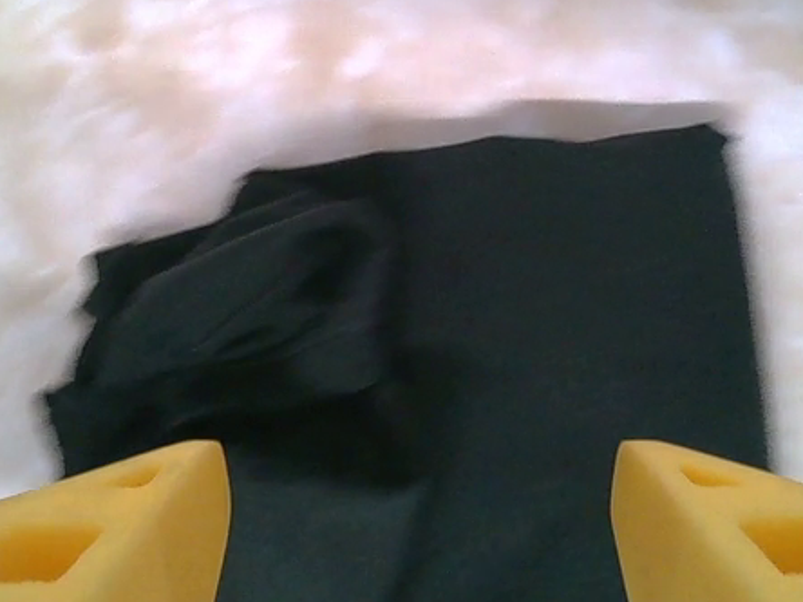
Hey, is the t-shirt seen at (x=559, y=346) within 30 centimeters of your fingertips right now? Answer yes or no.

Yes.

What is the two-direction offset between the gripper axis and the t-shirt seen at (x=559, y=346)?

5.4 centimeters right; 9.1 centimeters down.

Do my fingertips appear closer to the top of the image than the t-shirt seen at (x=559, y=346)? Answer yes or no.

No.

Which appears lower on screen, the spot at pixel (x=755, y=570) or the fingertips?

The spot at pixel (x=755, y=570).

